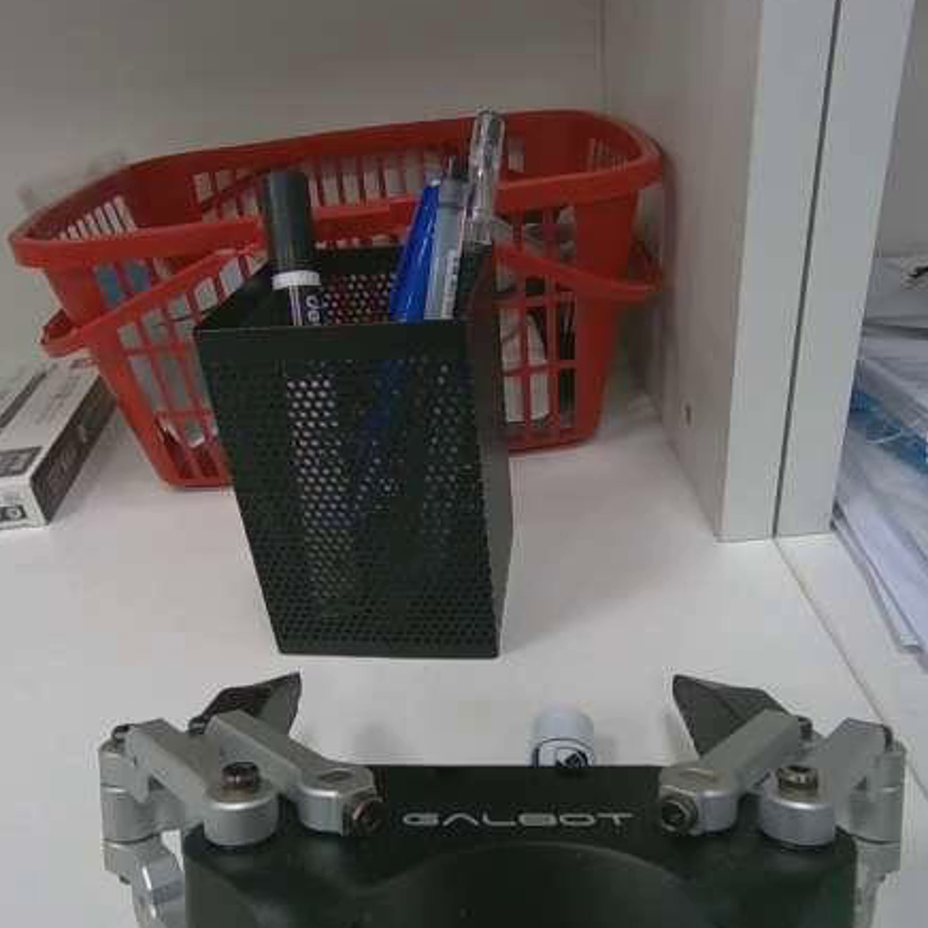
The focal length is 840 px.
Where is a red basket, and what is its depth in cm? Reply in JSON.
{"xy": [147, 245], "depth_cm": 28.6}
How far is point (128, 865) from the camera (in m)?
0.169
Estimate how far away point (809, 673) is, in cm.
23.8
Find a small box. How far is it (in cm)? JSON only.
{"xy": [1, 475], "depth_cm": 35.0}
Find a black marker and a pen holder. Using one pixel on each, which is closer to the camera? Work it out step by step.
Black marker: at (284, 199), depth: about 25.5 cm
Pen holder: at (360, 422), depth: about 22.0 cm
Comparison: 22.0 < 25.5
Closer to the camera: pen holder
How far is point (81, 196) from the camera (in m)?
0.376
